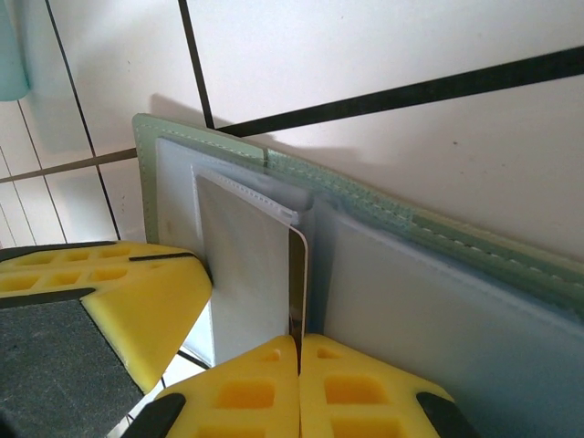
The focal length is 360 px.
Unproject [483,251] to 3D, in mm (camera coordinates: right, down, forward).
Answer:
(36, 5, 68)

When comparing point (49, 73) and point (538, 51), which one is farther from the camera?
point (49, 73)

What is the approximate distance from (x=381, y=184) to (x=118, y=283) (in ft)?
0.255

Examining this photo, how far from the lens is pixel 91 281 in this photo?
0.105 meters

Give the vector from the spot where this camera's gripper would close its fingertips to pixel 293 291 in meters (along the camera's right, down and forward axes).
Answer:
(-0.002, -0.016, 0.004)

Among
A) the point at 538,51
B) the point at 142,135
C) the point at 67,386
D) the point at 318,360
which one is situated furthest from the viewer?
the point at 142,135

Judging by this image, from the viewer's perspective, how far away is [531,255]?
0.063 m

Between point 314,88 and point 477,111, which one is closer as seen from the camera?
point 477,111

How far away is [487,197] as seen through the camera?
0.066 metres

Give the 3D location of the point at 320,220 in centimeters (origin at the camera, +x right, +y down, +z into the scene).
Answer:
(0.7, -0.1, 9.0)

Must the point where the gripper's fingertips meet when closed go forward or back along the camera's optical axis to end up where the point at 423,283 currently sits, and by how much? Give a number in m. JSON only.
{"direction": "back", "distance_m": 0.017}

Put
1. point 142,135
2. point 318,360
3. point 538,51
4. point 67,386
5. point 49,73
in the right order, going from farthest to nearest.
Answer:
1. point 49,73
2. point 142,135
3. point 67,386
4. point 318,360
5. point 538,51

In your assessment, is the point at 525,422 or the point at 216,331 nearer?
the point at 525,422

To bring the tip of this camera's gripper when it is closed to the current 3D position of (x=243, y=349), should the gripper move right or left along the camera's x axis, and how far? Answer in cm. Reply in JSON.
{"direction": "left", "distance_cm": 1.9}

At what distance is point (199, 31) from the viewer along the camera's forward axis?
0.337 ft

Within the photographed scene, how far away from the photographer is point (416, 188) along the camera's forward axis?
0.244 ft

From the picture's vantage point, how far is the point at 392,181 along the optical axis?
7.7cm

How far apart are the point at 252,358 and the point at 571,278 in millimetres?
61

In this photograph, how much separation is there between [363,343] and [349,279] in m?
0.017

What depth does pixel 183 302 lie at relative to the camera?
11.7cm

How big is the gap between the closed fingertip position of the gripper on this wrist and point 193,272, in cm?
4.9

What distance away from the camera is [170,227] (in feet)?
0.470

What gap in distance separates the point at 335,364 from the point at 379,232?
1.18 inches

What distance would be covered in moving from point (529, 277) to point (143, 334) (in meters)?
0.097

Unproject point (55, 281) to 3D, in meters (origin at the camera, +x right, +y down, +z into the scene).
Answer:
(-0.070, 0.017, 0.106)

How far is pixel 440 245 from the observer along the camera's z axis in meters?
0.073

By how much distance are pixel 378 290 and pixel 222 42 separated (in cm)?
7.8
